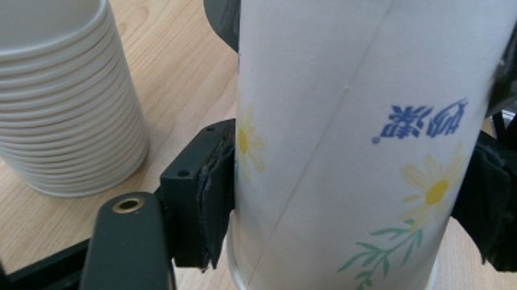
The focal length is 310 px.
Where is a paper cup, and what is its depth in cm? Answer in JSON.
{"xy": [366, 68], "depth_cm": 5.3}
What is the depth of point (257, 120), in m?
0.068
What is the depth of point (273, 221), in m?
0.075
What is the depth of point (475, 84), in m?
0.058
